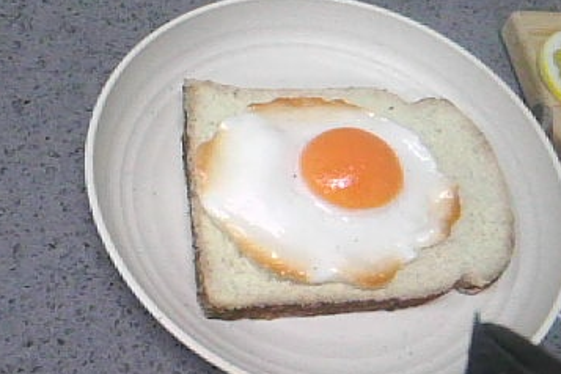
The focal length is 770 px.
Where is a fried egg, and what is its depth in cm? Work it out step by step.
Pixel: (327, 192)
Edge pixels: (259, 104), (392, 277)
Span in the image = √((392 - 259)² + (277 - 104)²) = 218 px
True span ≈ 9.0 cm
Distance = focal length × true span / span in the image = 770 × 9.0 / 218 = 31.8 cm
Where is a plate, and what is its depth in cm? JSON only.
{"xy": [381, 359], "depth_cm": 29.1}
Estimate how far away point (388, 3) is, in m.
0.41
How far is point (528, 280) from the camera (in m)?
0.31
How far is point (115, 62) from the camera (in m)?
0.36
